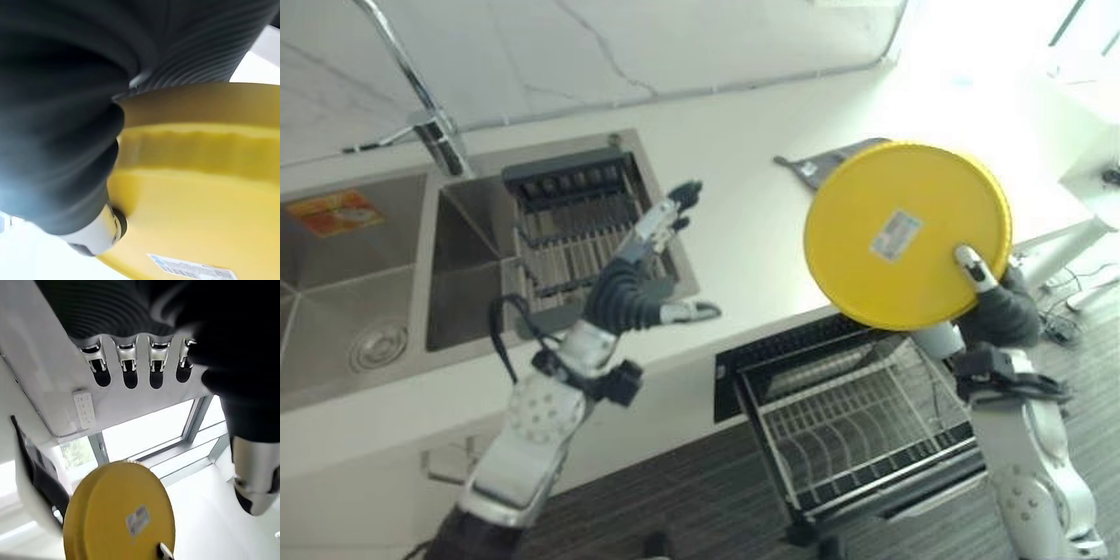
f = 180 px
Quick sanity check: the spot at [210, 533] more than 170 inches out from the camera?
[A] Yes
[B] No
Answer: [B]
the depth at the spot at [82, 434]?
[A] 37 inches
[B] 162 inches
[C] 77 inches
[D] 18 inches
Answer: [A]
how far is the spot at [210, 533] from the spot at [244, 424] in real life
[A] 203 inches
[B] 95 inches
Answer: [B]
